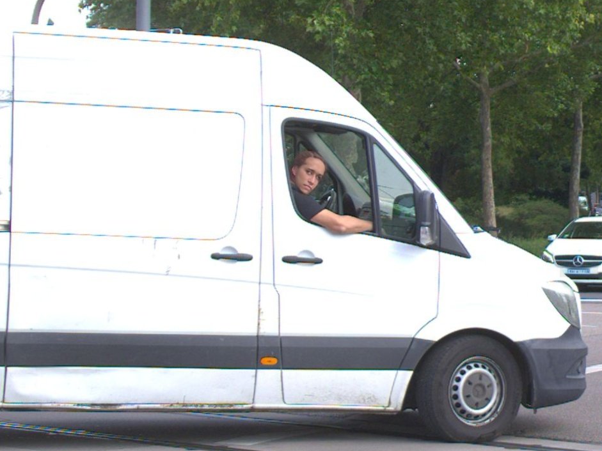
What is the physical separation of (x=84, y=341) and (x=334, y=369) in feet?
5.08

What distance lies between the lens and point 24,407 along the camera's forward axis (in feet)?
42.7

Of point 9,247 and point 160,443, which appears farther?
point 160,443

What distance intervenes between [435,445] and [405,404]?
34 cm

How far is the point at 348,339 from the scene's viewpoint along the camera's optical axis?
13.5m

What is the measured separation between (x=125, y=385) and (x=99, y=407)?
0.20m

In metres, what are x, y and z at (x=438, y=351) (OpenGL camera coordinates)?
(0.85, -0.78, -13.56)

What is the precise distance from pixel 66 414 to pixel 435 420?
7.52ft

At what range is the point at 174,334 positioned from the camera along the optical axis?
13.2 metres

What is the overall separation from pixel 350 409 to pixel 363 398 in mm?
108

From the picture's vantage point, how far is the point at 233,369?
12.9 meters

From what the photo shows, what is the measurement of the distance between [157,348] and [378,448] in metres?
1.51

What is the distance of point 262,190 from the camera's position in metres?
13.4

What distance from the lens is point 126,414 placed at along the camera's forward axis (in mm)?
13243

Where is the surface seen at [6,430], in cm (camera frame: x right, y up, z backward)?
(-194, -134, -1452)

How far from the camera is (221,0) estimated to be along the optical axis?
45.7 metres

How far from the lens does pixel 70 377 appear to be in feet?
42.8

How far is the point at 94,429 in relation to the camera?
14514 millimetres

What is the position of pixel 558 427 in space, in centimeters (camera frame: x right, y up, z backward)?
(173, -134, -1464)
